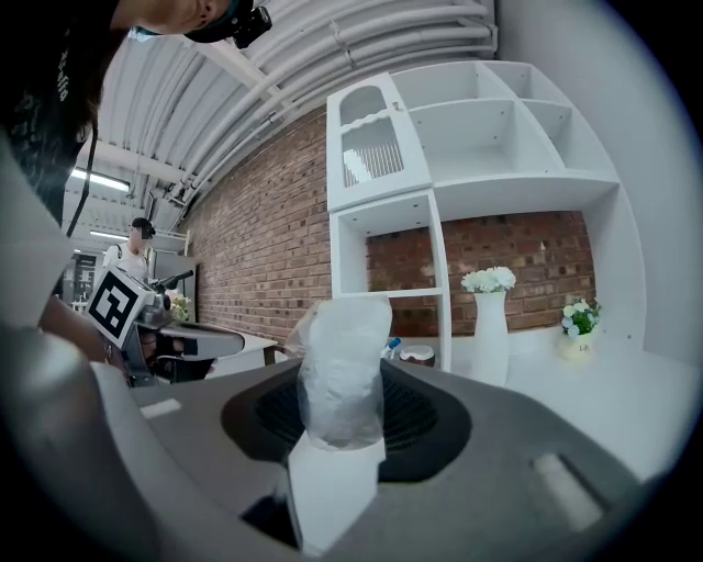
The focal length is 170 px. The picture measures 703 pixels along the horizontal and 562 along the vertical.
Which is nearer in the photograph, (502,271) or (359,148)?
(502,271)

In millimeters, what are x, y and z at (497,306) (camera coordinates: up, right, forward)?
(-67, 346, 311)

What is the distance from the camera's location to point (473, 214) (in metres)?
0.488

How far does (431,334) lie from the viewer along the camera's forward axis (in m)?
0.611

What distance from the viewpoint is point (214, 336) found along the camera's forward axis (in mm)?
157

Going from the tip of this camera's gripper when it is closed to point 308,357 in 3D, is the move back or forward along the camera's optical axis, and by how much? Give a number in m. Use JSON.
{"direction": "back", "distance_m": 0.021}

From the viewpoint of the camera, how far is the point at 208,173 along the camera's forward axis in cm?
144.2

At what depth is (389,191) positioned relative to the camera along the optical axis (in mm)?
393

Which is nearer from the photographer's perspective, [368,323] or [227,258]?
[368,323]

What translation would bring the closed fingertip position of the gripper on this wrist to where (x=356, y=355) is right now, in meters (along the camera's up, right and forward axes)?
(0.012, 0.011, -0.023)

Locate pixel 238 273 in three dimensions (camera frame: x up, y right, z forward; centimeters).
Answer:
(3.5, -89.2, 119.7)

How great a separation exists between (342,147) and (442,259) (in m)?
0.480

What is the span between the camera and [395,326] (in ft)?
2.213

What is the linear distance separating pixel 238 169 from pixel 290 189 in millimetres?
1086

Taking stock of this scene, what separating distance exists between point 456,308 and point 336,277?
0.486 metres

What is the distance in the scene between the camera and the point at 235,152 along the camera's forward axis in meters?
1.251

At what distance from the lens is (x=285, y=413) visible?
0.211 feet

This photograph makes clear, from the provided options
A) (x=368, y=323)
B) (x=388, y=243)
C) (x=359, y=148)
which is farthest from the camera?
(x=388, y=243)

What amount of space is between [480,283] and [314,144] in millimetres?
1261

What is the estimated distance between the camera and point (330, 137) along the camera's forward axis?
498 mm

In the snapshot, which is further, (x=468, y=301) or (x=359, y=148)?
(x=468, y=301)

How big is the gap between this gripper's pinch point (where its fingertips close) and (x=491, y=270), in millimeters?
398

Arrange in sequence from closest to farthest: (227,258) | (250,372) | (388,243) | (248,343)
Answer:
1. (250,372)
2. (388,243)
3. (248,343)
4. (227,258)

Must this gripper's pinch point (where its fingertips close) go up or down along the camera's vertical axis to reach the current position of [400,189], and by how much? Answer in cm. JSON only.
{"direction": "up", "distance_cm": 27.9}

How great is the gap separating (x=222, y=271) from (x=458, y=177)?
72.54 inches

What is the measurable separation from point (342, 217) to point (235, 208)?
1.437m

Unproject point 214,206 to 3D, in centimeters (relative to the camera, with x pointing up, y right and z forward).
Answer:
(86.7, -163.4, 159.7)
